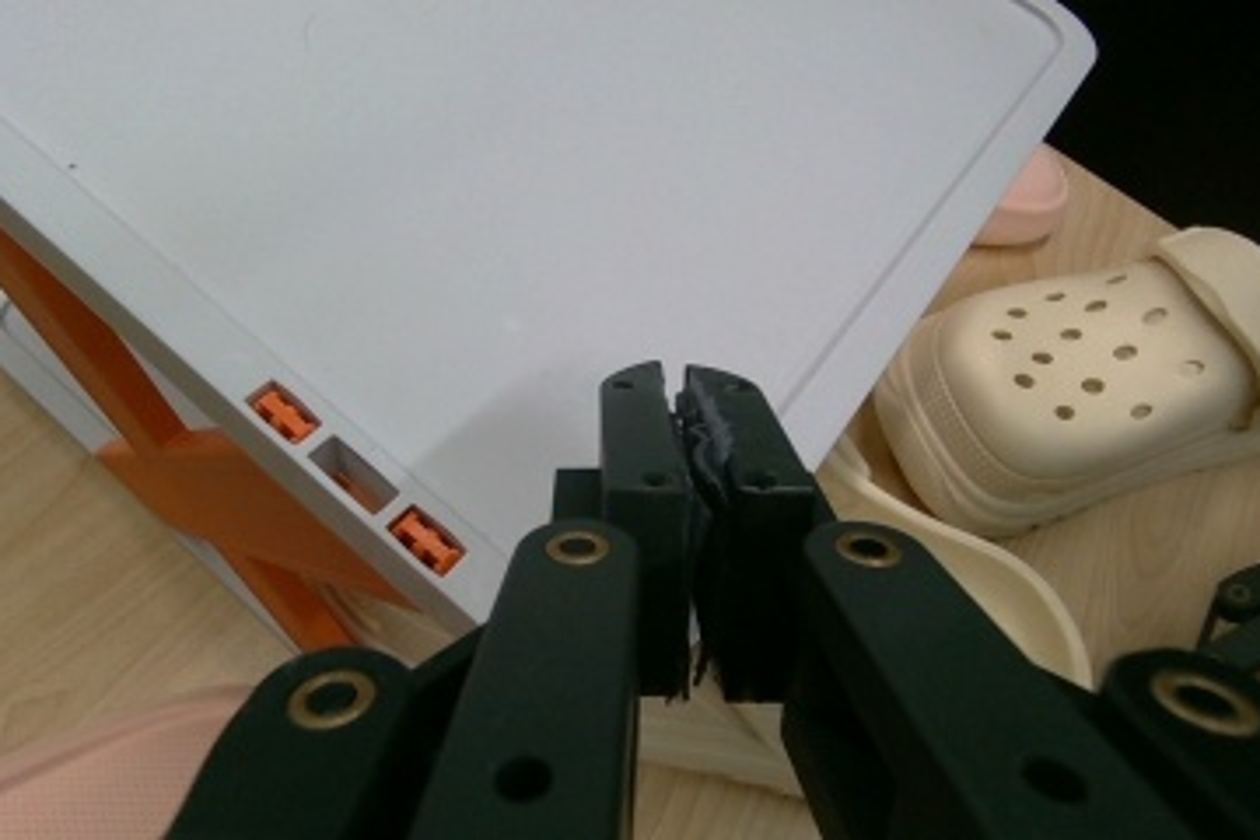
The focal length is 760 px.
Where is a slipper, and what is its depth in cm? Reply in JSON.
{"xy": [1079, 386], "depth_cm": 29.5}
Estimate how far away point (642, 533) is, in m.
0.078
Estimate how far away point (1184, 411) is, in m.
0.298
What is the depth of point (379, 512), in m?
0.098
